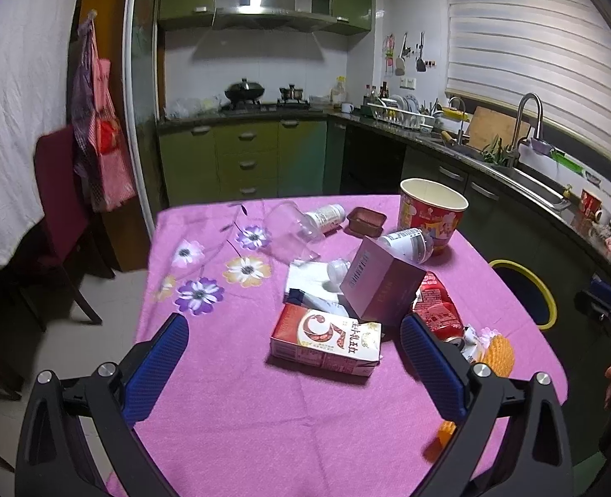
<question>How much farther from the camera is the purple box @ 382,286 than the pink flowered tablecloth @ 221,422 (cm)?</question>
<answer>Something like 6.4 cm.</answer>
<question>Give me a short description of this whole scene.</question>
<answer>A table with a pink flowered cloth stands in a kitchen, with boxes, bottles, a paper tub and other used items gathered on it. Behind it are green cabinets, a stove with pots and a counter with a sink. An open two-jaw gripper reaches in from the bottom of the view.</answer>
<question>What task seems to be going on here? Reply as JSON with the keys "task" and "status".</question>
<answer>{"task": "probably clearing or sorting used packaging on a table", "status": "nothing gripped yet"}</answer>
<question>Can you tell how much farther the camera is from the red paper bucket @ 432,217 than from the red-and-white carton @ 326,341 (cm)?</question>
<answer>I'd say 14.4 cm.</answer>
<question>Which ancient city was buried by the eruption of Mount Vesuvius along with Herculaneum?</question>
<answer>Pompeii</answer>
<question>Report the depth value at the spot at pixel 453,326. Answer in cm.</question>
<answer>Somewhere near 24.6 cm.</answer>
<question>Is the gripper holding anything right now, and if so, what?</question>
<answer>Nothing, its jaws are open</answer>
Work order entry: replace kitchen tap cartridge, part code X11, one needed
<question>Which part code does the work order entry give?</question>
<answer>X11</answer>
